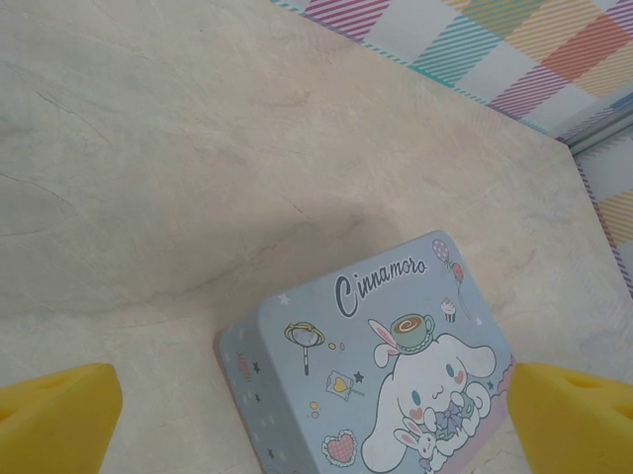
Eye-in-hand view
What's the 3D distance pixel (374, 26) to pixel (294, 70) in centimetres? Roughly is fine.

They're about 16cm apart.

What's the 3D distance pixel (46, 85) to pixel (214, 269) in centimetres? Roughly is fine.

They're about 16cm apart.

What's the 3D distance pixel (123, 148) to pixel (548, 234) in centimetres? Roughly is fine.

They're about 54cm apart.

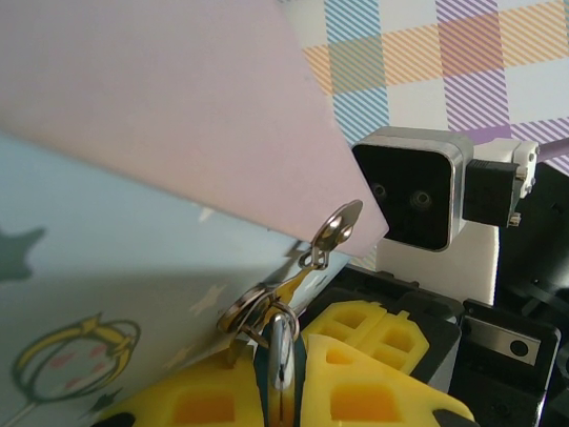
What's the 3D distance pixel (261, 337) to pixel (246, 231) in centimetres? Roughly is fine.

They're about 3cm apart.

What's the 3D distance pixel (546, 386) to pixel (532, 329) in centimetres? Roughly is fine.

They're about 2cm apart.

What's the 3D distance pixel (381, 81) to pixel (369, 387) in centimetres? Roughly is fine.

They're about 67cm apart.

